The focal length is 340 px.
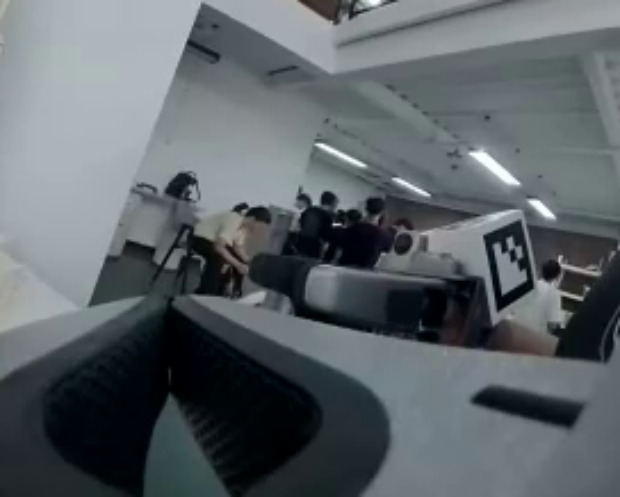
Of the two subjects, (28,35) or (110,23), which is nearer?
(28,35)

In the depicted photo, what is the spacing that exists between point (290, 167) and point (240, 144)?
88.3 centimetres

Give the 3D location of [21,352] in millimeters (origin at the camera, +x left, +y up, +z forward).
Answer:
(60, -29, 61)

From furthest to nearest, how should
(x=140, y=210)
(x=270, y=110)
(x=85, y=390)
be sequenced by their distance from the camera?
(x=270, y=110), (x=140, y=210), (x=85, y=390)

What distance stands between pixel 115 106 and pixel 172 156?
3117 millimetres

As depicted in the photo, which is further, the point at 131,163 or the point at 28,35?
the point at 131,163

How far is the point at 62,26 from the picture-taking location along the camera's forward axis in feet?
1.723

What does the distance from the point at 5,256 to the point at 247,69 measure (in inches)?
160.60

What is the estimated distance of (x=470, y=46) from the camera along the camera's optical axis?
218.5 cm

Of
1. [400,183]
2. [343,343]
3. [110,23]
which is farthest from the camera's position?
[400,183]

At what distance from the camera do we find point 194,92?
3.538 meters

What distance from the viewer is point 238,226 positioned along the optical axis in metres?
3.183

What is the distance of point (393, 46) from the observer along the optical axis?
2.689 metres

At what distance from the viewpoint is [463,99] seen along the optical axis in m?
3.750

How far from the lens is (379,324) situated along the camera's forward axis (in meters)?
0.227

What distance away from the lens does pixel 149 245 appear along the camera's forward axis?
365.3 centimetres

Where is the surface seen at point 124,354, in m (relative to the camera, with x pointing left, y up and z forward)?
(0.044, -0.030, 0.081)

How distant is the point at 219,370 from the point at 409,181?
245.88 inches

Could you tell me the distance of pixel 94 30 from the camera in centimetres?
58.8

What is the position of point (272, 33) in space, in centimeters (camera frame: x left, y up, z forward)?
(20.6, 183.5, 264.8)

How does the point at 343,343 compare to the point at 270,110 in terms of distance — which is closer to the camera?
the point at 343,343

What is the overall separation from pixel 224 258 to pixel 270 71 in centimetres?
226.6

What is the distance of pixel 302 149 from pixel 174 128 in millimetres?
1932
